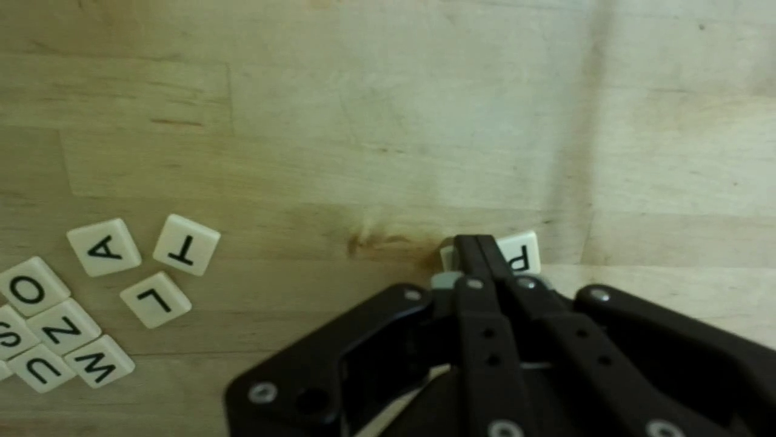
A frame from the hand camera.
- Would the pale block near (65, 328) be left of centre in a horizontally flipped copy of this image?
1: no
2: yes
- 1
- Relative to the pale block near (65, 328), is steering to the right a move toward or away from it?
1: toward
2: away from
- 2
